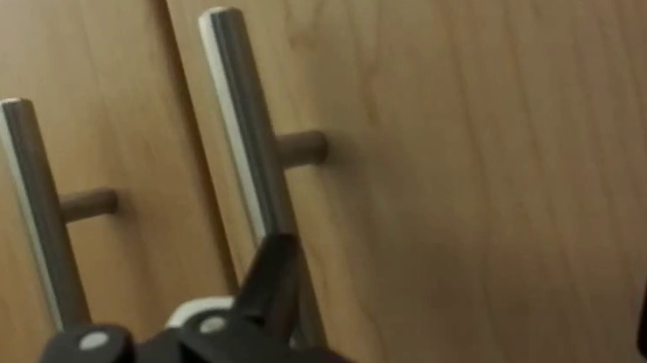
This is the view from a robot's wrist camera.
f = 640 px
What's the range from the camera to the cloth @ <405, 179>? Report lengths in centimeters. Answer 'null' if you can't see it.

null

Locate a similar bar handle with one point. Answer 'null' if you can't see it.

<39, 215>

